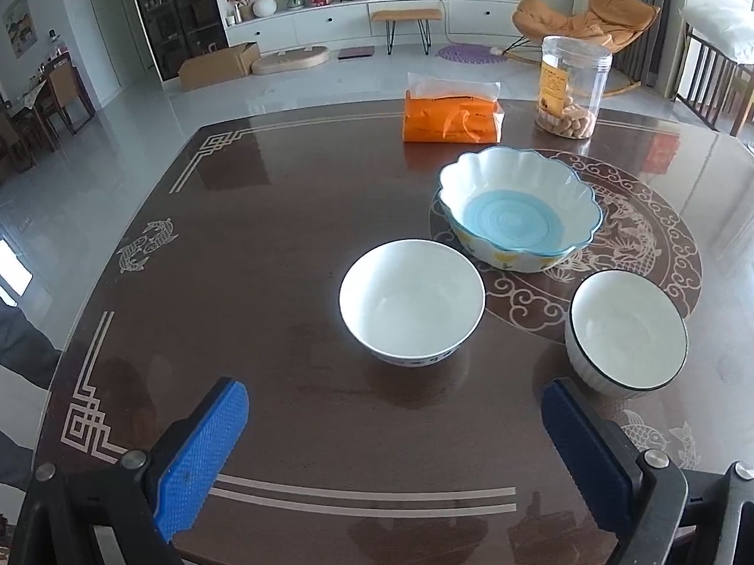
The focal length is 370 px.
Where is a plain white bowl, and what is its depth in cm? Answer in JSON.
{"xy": [412, 299], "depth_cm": 31.7}
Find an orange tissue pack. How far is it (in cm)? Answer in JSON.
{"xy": [441, 111], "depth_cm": 48.5}
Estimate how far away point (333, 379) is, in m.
0.300
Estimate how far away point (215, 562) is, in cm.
19.8
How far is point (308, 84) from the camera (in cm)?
206.1
